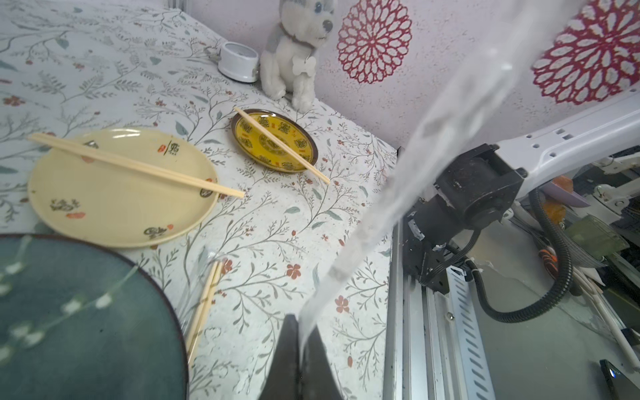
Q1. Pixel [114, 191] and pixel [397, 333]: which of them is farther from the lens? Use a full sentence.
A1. Seen from the camera, of pixel [114, 191] and pixel [397, 333] the further one is pixel [397, 333].

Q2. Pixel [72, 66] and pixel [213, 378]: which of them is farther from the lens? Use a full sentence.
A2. Seen from the camera, of pixel [72, 66] and pixel [213, 378] the further one is pixel [72, 66].

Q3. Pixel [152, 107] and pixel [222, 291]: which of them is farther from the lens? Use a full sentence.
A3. Seen from the camera, of pixel [152, 107] and pixel [222, 291] the further one is pixel [152, 107].

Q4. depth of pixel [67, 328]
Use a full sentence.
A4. The distance from the camera to pixel [67, 328] is 142 millimetres.

